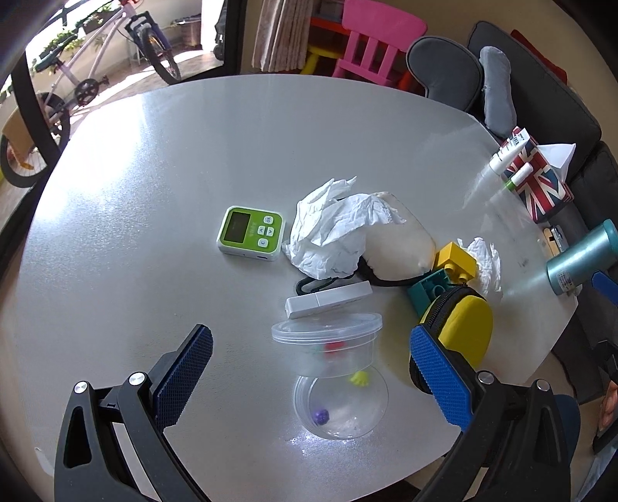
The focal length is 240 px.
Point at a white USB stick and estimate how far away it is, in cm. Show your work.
Position in the image: (328, 299)
Edge pixels: (285, 310), (372, 290)
Size in pixels = √((372 - 285)² + (310 - 290)²) = 89 px
True size ≈ 5.8 cm
Depth = focal length × true size / size in pixels = 240 × 5.8 / 89 = 15.6 cm
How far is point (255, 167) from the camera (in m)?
0.205
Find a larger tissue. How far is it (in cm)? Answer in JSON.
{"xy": [328, 228], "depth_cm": 13.3}
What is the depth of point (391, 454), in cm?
12.4
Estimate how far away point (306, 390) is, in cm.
13.7
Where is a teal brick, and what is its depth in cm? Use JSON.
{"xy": [429, 288], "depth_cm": 16.4}
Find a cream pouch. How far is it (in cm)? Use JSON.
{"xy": [402, 247], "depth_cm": 17.7}
